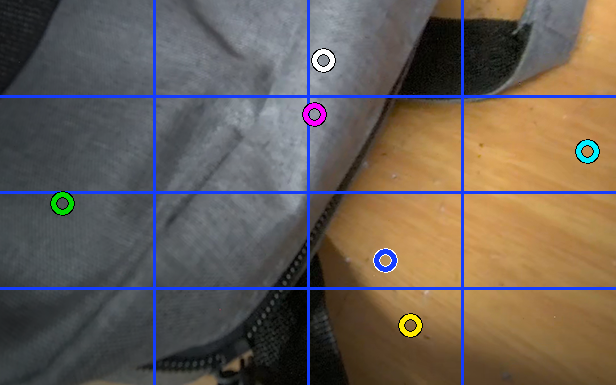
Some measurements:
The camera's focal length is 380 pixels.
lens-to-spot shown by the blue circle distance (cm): 13.3
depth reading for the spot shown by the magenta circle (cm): 8.2
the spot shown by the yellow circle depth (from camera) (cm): 12.8
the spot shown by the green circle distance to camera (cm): 7.3
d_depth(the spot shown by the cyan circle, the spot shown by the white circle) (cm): 6.0
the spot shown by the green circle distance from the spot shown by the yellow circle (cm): 10.4
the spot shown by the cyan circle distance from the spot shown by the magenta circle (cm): 10.7
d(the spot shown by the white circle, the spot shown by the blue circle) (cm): 7.1
